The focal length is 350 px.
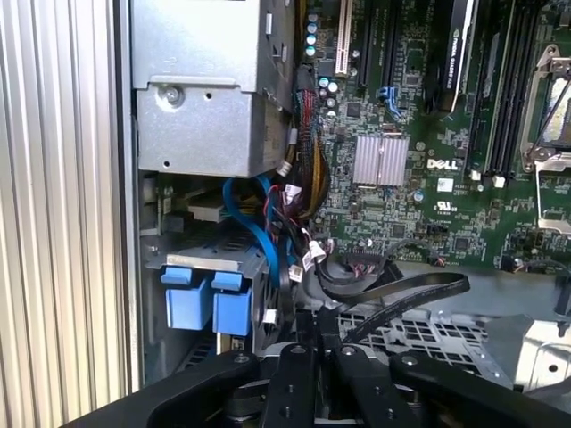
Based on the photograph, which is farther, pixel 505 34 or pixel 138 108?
pixel 505 34

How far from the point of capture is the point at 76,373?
0.421 meters

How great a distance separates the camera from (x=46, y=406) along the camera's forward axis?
434 millimetres

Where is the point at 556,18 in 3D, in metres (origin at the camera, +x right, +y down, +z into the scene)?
(0.212, -0.157, 0.274)

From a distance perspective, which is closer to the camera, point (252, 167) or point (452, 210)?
point (252, 167)

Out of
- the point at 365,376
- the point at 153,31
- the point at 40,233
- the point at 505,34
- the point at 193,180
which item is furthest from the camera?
the point at 40,233

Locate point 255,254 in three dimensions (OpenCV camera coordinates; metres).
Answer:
(-0.021, 0.025, 0.241)

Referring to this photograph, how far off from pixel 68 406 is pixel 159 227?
364mm

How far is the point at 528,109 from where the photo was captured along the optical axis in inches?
11.45

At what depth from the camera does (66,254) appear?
1.289ft

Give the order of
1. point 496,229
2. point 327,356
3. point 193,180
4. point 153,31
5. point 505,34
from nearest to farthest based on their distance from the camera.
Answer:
1. point 327,356
2. point 153,31
3. point 193,180
4. point 505,34
5. point 496,229

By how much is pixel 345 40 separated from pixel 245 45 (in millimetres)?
143

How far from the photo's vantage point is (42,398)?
17.06 inches

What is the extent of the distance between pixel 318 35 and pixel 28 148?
12.82 inches

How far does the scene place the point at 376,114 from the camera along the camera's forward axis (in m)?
0.306

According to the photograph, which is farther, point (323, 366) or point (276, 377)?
point (323, 366)

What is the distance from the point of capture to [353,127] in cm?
31.1

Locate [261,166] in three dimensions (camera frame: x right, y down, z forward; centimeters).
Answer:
(-1.5, -3.2, 21.8)

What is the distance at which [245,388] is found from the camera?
4.01 inches

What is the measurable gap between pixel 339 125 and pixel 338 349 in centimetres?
23.4

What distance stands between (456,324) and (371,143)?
7.76 inches

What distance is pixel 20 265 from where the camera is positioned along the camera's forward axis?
1.321 ft

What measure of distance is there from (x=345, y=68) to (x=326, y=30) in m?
0.038
